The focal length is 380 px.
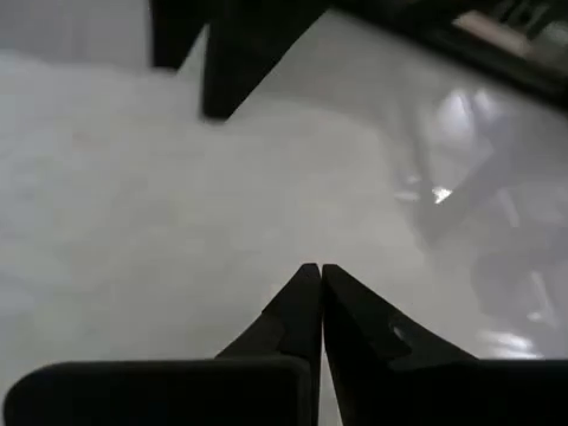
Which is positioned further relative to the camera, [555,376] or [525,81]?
[525,81]

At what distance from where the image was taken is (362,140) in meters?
0.267

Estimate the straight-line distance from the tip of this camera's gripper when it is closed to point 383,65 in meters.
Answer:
0.296

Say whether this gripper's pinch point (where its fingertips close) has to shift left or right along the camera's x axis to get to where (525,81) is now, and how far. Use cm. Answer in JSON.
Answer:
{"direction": "right", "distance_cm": 26.3}

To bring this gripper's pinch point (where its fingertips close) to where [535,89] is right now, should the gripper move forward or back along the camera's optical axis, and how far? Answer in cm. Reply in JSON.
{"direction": "forward", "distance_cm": 32.4}

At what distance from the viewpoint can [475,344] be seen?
196mm

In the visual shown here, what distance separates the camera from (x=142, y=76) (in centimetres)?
22.2

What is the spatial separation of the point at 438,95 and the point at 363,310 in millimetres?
332

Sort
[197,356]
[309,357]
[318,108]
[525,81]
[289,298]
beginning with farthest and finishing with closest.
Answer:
[525,81] → [318,108] → [197,356] → [289,298] → [309,357]

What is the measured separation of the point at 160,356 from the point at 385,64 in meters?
0.314

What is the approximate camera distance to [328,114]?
0.271 m

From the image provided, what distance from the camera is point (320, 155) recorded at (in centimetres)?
24.0

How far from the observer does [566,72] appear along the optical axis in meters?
0.452

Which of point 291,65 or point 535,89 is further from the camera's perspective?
point 535,89

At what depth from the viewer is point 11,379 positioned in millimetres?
118

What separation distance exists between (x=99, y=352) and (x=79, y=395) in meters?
0.111

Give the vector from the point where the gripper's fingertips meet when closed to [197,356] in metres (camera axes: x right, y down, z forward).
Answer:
(-0.043, 0.035, 0.036)

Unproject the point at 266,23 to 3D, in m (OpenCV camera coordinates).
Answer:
(-0.006, -0.068, 0.137)

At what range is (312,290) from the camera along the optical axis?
0.283 ft

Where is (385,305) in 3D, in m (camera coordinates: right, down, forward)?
(0.020, 0.019, 0.077)

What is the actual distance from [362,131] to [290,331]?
8.96 inches

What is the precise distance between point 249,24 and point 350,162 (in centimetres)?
13.0

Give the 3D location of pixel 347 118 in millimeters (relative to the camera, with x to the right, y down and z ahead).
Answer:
(45, -67, 275)

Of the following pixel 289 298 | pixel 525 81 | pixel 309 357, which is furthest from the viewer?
pixel 525 81

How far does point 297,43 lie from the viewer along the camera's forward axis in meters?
0.318

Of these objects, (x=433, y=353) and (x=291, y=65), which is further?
(x=291, y=65)

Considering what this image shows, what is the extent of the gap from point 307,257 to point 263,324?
12.0cm
